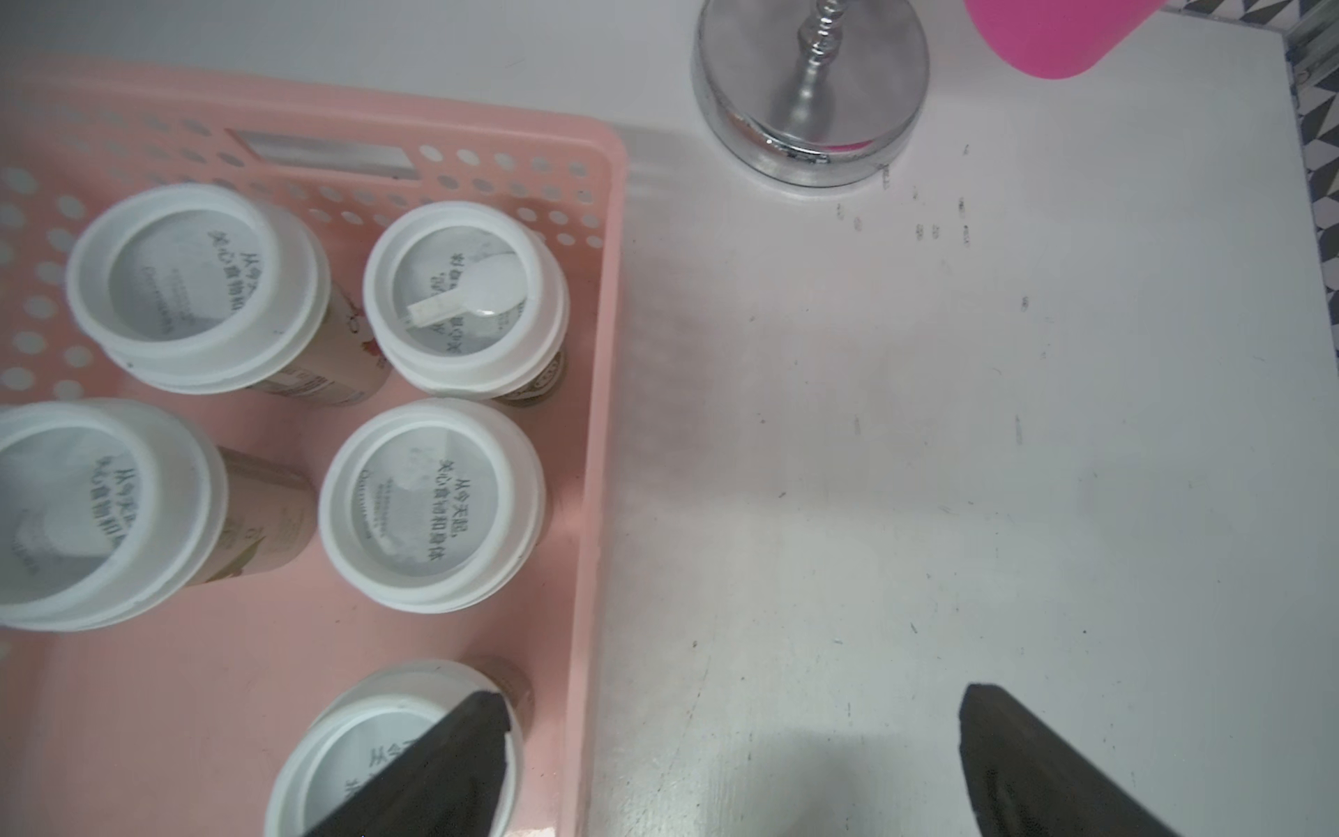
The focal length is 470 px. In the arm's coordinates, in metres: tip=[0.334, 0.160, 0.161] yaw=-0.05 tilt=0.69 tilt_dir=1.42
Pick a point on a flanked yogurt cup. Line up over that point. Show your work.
Flanked yogurt cup: at (471, 356)
Where the gripper would land: (684, 611)
Error right in the image: about -0.084 m
Error up in the image: about 0.092 m
Image right, in the arm's axes = (cos(yaw), sin(yaw)) = (cos(-0.05), sin(-0.05)) = (0.999, -0.050)
Image up, in the arm's axes = (-sin(yaw), cos(yaw)) = (0.050, 0.999)
Move = error right * image right + error up * image up = -0.084 * (0.999, -0.050) + 0.092 * (0.050, 0.999) = (-0.079, 0.096) m
Goal = tip + move = (0.334, 0.160) + (-0.079, 0.096) = (0.255, 0.256) m
Length of the move = sqrt((-0.079)^2 + 0.096^2) = 0.124 m
Already lined up (within 0.02 m)? 0.124 >= 0.02, so no
